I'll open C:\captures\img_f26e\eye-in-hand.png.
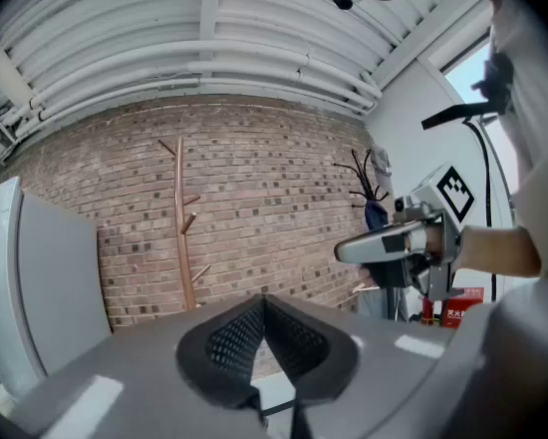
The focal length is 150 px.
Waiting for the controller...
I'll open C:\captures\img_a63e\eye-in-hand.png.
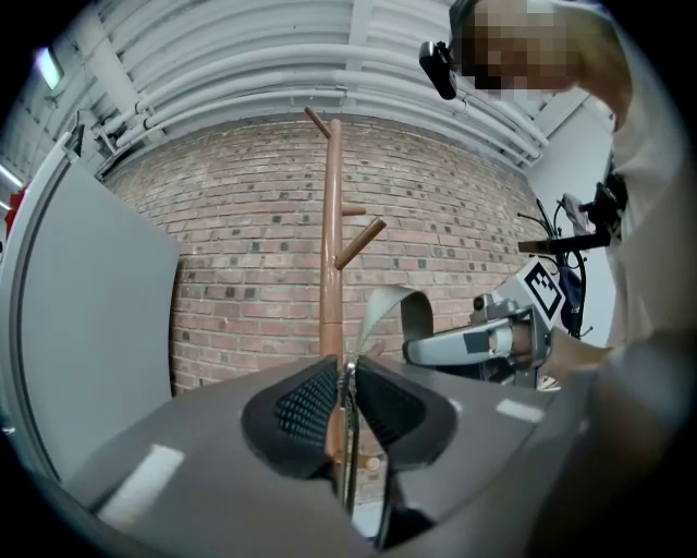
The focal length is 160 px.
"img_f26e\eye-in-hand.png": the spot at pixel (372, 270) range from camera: 169 millimeters
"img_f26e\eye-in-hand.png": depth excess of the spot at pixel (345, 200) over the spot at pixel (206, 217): 388 millimeters
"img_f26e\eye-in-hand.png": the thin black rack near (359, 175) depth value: 952 millimeters
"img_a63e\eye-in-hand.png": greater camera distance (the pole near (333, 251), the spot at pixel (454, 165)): the spot at pixel (454, 165)
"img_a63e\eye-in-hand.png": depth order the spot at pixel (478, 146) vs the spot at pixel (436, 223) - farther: the spot at pixel (478, 146)
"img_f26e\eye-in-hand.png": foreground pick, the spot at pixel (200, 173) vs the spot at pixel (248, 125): the spot at pixel (200, 173)
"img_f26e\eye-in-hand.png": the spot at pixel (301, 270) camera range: 931 millimeters
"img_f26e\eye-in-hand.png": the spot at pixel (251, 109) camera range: 1100 millimeters
